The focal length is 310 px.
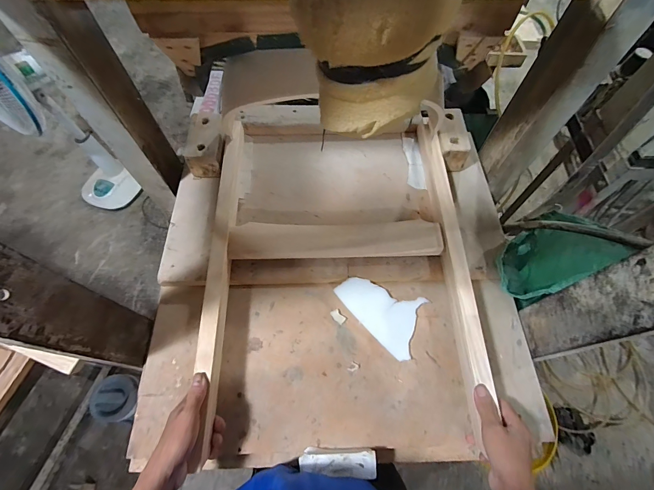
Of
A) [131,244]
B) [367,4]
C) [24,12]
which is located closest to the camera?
[367,4]

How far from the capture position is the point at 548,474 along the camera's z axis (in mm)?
1228

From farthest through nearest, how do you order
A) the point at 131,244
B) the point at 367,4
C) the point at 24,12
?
the point at 131,244 > the point at 24,12 > the point at 367,4

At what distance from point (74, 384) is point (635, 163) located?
2.155m

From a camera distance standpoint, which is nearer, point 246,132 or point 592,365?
point 246,132

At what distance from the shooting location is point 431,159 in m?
0.733

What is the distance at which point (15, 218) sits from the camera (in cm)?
184.6

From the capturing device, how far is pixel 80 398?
133.0cm

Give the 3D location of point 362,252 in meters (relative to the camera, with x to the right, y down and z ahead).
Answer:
(0.074, 0.017, 0.652)

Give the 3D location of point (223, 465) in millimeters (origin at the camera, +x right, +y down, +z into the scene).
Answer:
(-186, 395, 557)

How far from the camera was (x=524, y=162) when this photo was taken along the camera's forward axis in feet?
2.288

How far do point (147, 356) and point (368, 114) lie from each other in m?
0.675

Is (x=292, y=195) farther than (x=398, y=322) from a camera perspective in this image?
Yes

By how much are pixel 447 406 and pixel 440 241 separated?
0.312 m

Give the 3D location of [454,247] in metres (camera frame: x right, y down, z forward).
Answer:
(0.256, 0.005, 0.627)

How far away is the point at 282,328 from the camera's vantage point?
25.14 inches

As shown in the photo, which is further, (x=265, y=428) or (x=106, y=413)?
(x=106, y=413)

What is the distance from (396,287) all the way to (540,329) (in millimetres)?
283

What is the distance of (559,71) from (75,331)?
954 millimetres

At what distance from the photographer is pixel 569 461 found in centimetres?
124.7

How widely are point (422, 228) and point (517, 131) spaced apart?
32.3 centimetres

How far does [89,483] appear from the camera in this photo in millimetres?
1223

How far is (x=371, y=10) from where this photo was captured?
86mm
